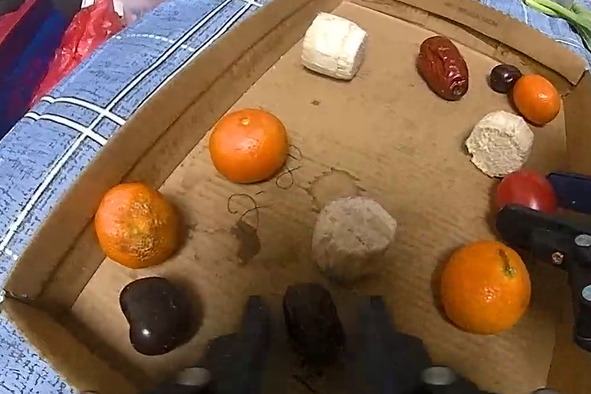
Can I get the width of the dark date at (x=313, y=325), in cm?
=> I'd say 1.7 centimeters.
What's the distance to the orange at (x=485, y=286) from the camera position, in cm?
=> Around 11.2 centimeters.
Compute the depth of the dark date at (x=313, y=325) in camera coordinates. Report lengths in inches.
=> 4.3 inches, roughly.
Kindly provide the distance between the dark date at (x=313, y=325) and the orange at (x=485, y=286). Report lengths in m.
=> Looks like 0.059 meters.
